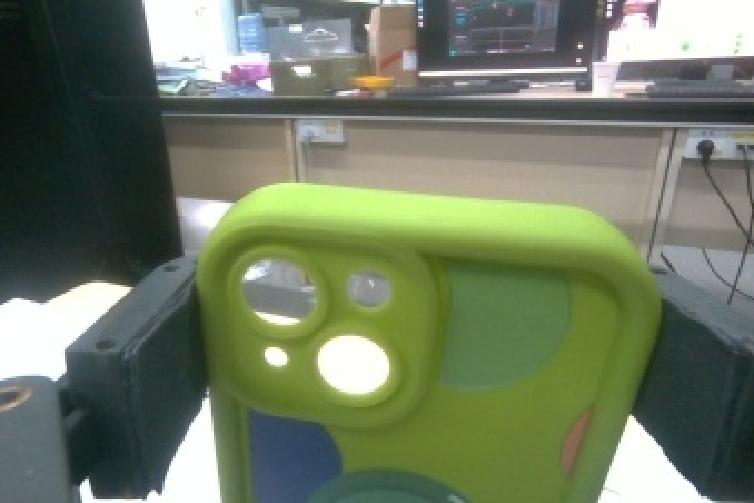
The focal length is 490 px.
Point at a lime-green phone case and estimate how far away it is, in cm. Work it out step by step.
Pixel: (430, 323)
Edges: (207, 348), (650, 348)
Size in the image = 650 - 207 = 443 px
True size: about 7.6 cm
Depth = focal length * true size / size in the image = 490 * 7.6 / 443 = 8.4 cm
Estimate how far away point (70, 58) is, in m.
1.305
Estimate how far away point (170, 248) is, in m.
1.479
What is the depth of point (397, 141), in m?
1.614
